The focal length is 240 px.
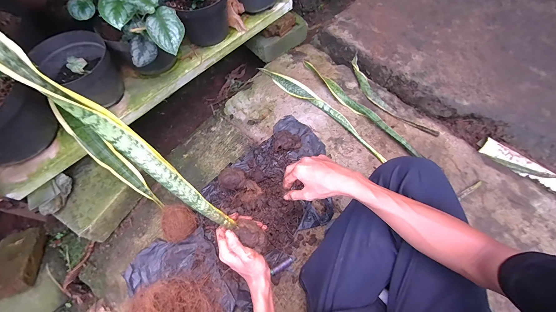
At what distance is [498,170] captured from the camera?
725mm

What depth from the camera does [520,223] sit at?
2.142 ft

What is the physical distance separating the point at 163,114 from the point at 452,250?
3.104 feet

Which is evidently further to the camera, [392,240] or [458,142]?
[458,142]

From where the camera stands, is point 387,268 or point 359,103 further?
point 359,103

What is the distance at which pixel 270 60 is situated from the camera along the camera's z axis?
89.9cm

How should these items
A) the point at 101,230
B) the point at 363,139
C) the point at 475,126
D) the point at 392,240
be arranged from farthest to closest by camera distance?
1. the point at 475,126
2. the point at 363,139
3. the point at 101,230
4. the point at 392,240

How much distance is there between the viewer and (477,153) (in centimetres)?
75.0

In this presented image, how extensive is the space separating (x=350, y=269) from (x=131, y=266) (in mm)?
517

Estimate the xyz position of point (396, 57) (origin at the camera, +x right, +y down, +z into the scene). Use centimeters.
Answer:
(45.2, -37.8, 93.6)

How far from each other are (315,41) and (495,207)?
0.87 meters

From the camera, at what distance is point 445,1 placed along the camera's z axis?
1.06 m

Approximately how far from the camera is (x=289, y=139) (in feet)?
2.38

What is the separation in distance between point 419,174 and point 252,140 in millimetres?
481

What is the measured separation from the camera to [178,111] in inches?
37.35

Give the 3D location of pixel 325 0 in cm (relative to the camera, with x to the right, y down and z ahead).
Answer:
(24.5, -80.1, 125.4)

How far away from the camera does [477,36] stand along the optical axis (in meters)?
0.97

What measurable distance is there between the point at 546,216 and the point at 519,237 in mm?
109

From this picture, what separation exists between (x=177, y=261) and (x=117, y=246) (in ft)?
0.57

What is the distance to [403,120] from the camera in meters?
0.79

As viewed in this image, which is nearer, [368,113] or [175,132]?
[368,113]

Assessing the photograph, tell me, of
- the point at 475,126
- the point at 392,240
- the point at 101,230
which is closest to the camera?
the point at 392,240

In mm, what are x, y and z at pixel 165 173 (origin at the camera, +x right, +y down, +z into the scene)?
(-149, 23, 323)
